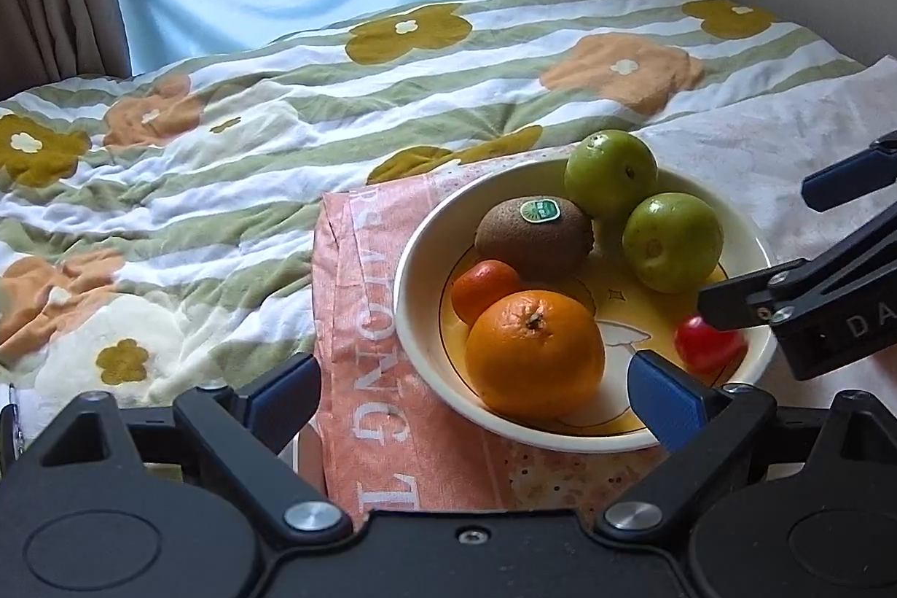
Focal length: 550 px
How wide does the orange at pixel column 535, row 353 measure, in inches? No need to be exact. About 2 in
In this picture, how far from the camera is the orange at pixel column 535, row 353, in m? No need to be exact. About 0.21 m
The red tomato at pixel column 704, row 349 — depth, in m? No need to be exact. About 0.23 m
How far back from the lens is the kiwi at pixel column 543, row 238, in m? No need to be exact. About 0.28 m
